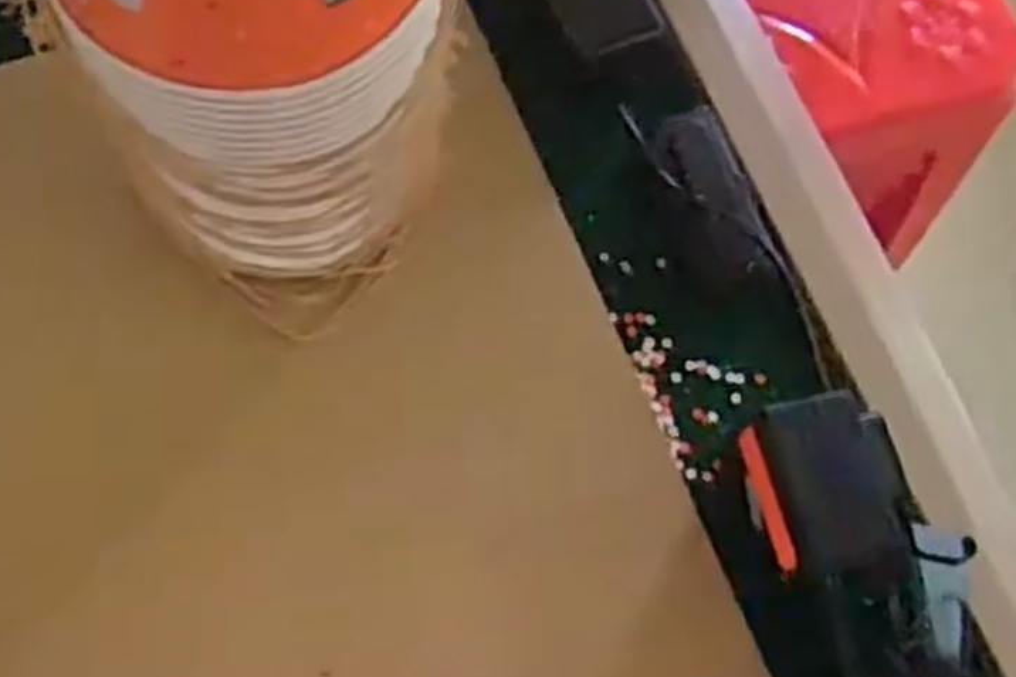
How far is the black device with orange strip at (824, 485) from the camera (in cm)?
54.0
